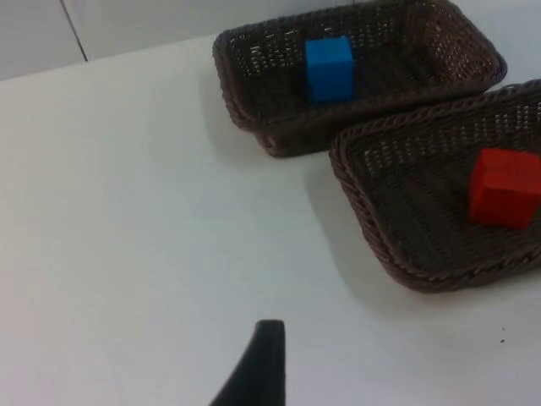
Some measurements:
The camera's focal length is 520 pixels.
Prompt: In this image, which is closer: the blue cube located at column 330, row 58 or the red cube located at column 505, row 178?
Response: The red cube

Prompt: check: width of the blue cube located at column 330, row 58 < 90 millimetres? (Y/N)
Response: Y

